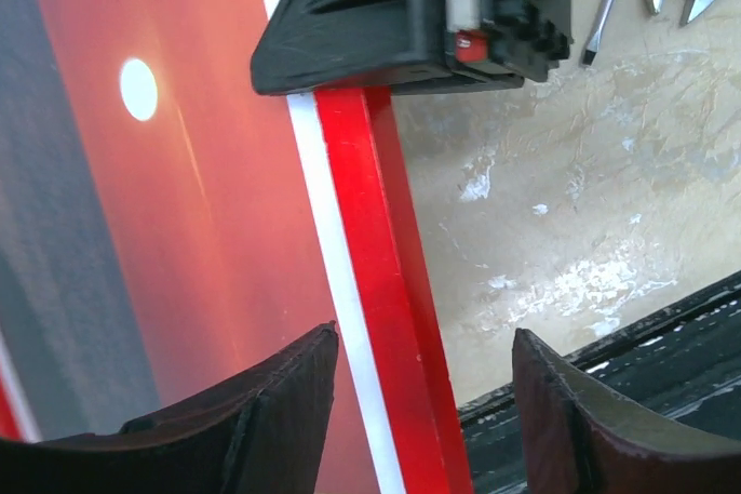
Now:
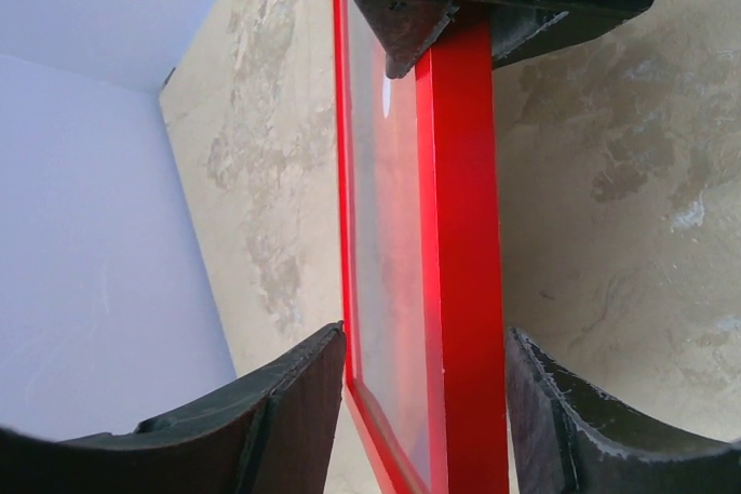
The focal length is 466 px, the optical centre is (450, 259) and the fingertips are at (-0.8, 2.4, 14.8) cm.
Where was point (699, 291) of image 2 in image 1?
[480, 255]
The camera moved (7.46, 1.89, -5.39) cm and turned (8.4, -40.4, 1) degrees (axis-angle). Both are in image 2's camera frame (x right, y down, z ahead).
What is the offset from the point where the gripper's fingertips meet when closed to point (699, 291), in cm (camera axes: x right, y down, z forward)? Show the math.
Same point in image 1: (480, 255)
Lens distortion: small
Corrected for the turn = (480, 255) rotated by (-8.4, 40.4, -1) degrees = (906, 335)
Shift in x = 906 − 699 = 207 px
Pixels from centre = 906 − 450 = 456 px
Depth = (focal length × move right − pixels from centre × move ahead) / shift = (466 × 7.46 − 456 × (-5.39)) / 207 = (3476.36 − (-2457.84)) / 207 = 5934.2 / 207 = 28.7 cm
Right of the camera ≈ 15.5 cm
Down from the camera ≈ 2.0 cm
From the fingertips = (right, down, depth) − fingertips = (15.5, 2.0, 28.7) − (-0.8, 2.4, 14.8) = (16.3, -0.4, 13.9) cm
Is that point where the fingertips would close? no
